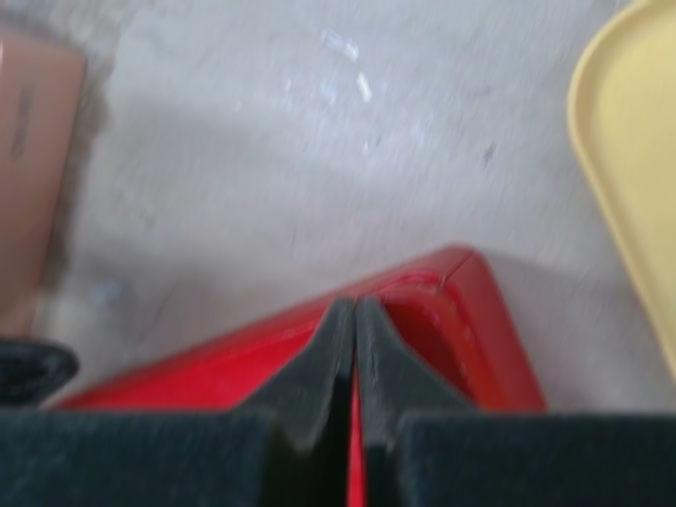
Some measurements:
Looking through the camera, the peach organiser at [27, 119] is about 250 mm away.
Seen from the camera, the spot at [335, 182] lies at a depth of 230 mm.
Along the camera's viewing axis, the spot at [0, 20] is 276 mm out.
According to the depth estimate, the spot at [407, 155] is 217 mm from the camera.
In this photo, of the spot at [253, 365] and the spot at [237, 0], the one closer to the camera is the spot at [253, 365].
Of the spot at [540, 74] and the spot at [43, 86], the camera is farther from the spot at [43, 86].
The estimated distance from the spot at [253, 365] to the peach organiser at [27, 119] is 152 mm.
